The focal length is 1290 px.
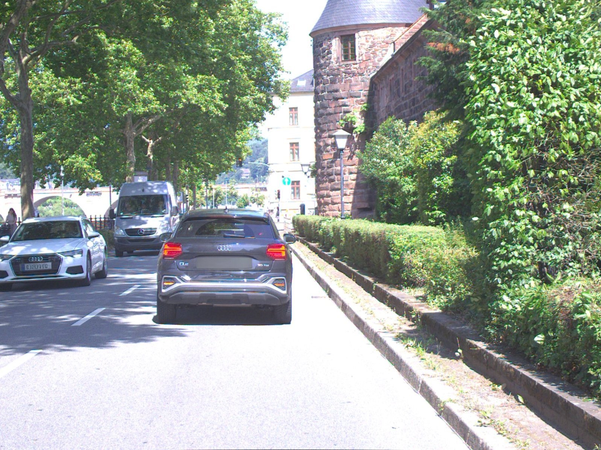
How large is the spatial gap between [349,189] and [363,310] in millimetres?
57281

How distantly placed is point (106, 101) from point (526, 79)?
61602 millimetres

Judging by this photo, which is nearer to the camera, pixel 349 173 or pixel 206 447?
pixel 206 447

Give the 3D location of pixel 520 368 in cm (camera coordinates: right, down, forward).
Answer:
(158, 103, 931)

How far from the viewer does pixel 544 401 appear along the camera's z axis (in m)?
8.55

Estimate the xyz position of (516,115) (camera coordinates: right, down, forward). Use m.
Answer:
(1.75, -0.88, 10.48)

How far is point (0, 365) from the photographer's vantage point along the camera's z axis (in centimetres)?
1234

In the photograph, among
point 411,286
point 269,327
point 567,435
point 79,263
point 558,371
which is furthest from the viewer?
point 79,263

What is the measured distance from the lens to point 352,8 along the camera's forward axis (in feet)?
244

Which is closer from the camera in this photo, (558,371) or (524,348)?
(558,371)

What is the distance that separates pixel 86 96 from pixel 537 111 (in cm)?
5981

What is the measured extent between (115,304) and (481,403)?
11.7m

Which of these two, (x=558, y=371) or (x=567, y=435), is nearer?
(x=567, y=435)

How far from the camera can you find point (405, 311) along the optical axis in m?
16.8

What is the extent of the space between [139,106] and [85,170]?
21.5 feet

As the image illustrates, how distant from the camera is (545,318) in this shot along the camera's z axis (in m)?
8.94

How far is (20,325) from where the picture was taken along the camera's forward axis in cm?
1695

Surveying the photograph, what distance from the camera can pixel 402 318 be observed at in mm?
15673

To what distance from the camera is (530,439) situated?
765cm

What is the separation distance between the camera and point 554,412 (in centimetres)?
824

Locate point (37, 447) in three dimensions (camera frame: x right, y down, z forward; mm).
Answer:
(-1651, 1393, 8066)

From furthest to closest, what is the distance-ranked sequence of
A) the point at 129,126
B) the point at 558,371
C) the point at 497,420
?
the point at 129,126, the point at 558,371, the point at 497,420

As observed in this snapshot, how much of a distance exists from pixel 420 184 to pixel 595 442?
40.5 meters
